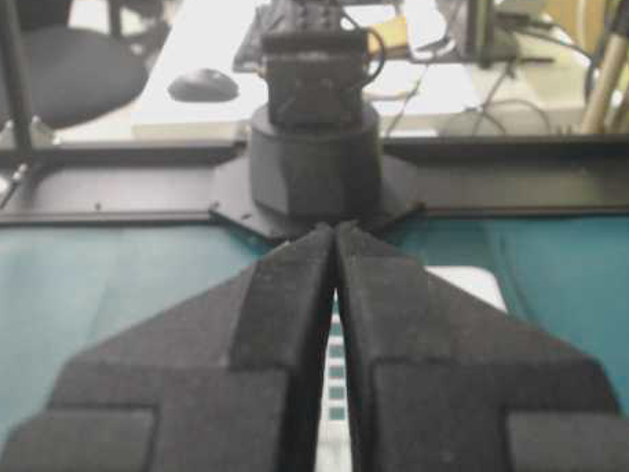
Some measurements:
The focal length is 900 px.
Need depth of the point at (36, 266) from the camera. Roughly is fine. 28 in or so.
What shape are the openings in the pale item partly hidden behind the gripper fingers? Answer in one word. Square
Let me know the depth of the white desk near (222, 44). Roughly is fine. Around 51 in.
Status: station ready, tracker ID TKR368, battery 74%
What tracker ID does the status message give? The tracker ID is TKR368.
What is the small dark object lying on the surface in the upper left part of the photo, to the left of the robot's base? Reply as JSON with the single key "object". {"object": "computer mouse"}
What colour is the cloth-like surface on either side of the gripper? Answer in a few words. Blue-green, or teal
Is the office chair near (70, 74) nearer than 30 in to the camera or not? no
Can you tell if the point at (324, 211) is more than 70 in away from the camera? no
